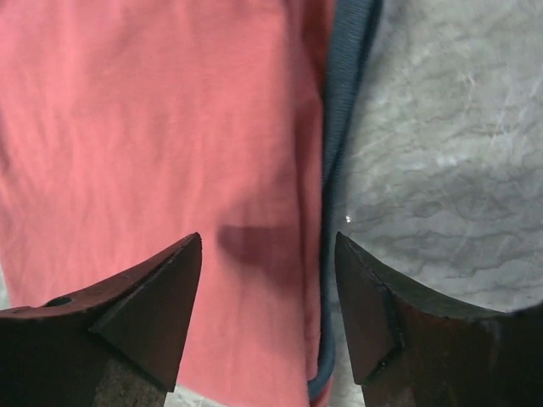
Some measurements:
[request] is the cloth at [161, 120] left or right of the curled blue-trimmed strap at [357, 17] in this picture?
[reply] left
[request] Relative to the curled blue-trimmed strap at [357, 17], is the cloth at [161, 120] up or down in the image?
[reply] down
